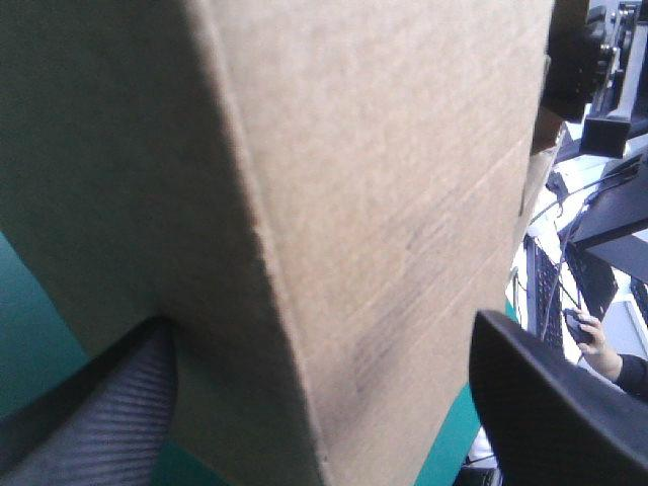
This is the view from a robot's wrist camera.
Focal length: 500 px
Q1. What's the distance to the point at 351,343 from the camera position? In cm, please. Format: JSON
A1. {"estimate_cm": 12.0}

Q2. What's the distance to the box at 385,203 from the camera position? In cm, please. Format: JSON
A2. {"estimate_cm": 11.2}

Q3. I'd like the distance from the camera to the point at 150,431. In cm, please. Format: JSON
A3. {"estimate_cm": 10.3}

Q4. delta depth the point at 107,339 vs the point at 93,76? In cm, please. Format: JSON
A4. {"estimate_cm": 8.5}

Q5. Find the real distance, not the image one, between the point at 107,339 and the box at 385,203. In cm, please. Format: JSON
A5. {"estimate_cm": 10.9}

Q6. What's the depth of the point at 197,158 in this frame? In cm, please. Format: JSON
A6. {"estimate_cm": 7.7}

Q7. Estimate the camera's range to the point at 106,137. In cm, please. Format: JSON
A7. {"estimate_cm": 9.0}

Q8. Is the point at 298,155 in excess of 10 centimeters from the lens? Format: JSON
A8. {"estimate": false}

